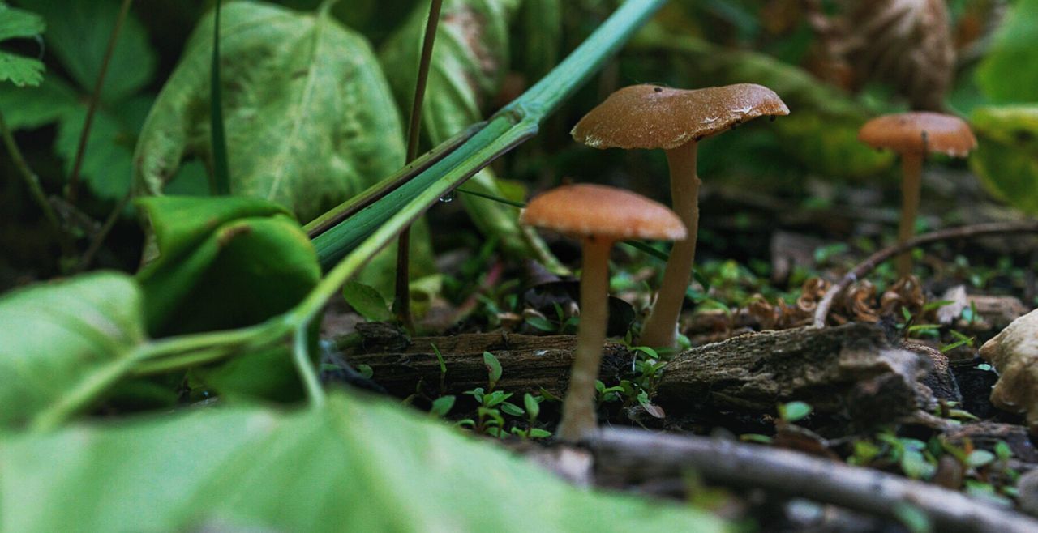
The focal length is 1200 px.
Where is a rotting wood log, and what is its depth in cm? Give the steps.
Position in the image: (471, 368)
Opposite edges: (347, 362), (629, 360)
Span in the image = sqrt((629 - 347)^2 + (362 - 360)^2) = 282 px
Actual span ≈ 5.7 cm
Distance from the camera = focal length * actual span / span in the image = 1200 * 5.7 / 282 = 24.3 cm
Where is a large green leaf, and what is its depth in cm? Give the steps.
Position in the image: (221, 262)
Opposite edges: (138, 275), (315, 254)
Span in the image = sqrt((315 - 138)^2 + (275 - 254)^2) = 178 px
Actual span ≈ 3.0 cm
Distance from the camera = focal length * actual span / span in the image = 1200 * 3.0 / 178 = 20.2 cm
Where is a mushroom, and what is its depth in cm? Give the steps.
Position in the image: (679, 145)
Opposite edges: (658, 344), (679, 89)
Span in the image = sqrt((679 - 658)^2 + (344 - 89)^2) = 256 px
Actual span ≈ 4.9 cm
Distance from the camera = focal length * actual span / span in the image = 1200 * 4.9 / 256 = 23.0 cm
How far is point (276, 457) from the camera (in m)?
0.163
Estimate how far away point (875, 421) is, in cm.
20.8
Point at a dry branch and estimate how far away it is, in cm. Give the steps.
Position in the image: (801, 374)
Opposite edges: (660, 378), (930, 368)
Span in the image = sqrt((930 - 660)^2 + (378 - 368)^2) = 270 px
Actual span ≈ 4.9 cm
Distance from the camera = focal length * actual span / span in the image = 1200 * 4.9 / 270 = 21.8 cm
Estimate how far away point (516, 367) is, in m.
0.242
